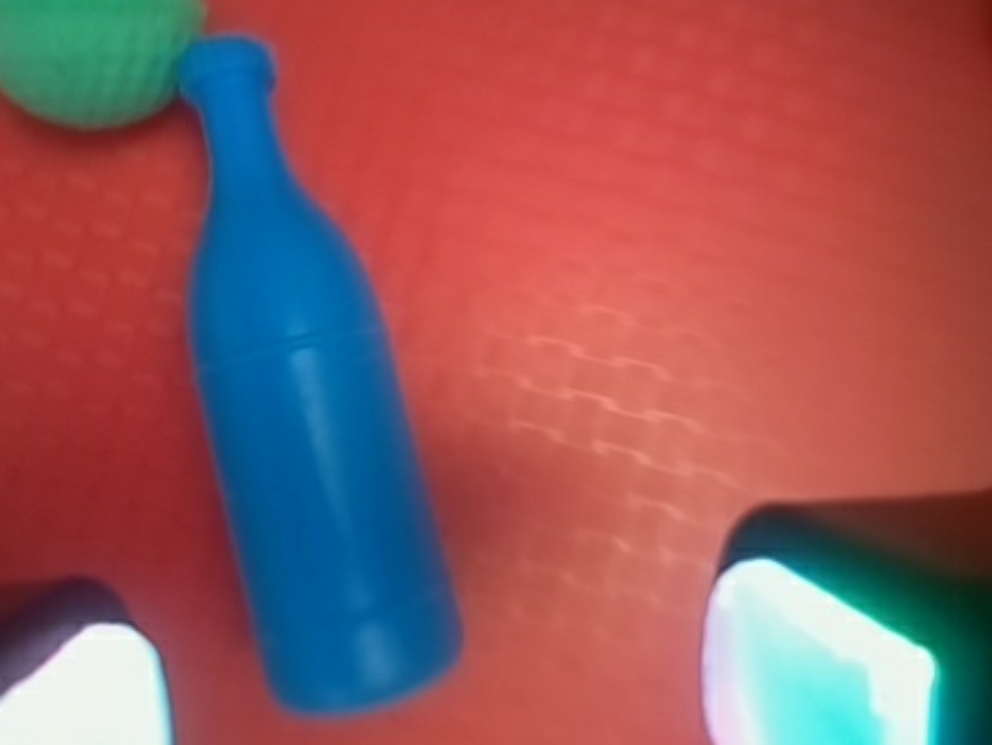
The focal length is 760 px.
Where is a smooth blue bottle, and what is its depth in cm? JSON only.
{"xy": [349, 592], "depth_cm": 10.8}
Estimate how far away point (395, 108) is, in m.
0.15
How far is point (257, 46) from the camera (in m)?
0.13
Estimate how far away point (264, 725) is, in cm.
13.5
